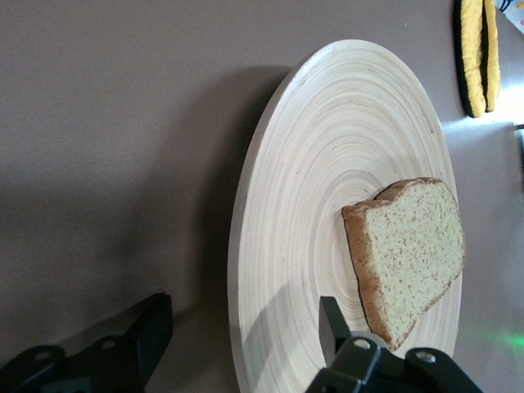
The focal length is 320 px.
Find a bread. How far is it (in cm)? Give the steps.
Pixel: (409, 246)
Edge pixels: (393, 184), (422, 313)
Size in pixels = sqrt((422 - 393)^2 + (313 - 184)^2) = 132 px
Actual size: about 11.4 cm
Depth = focal length * actual size / size in pixels = 320 * 11.4 / 132 = 27.6 cm
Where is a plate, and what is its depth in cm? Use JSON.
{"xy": [310, 204], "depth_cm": 20.9}
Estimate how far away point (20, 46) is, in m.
0.122
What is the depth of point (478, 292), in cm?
53.9
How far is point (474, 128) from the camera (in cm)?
58.4
